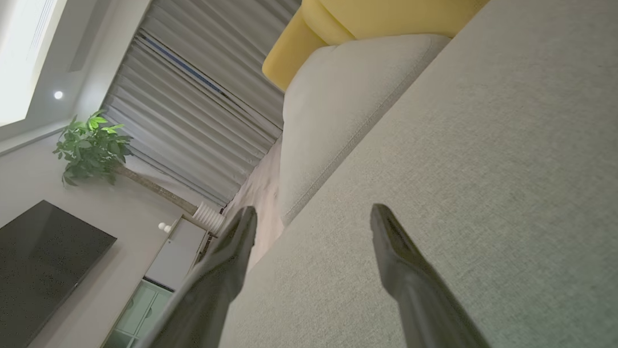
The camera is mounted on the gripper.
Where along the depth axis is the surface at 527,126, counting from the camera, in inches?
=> about 7.8 in
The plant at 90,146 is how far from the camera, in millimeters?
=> about 2886 mm
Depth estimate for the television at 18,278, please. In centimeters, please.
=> about 190.2 cm
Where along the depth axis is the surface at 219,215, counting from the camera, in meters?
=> about 3.561 m
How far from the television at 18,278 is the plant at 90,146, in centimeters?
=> about 143.8 cm
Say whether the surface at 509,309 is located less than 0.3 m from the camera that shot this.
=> yes
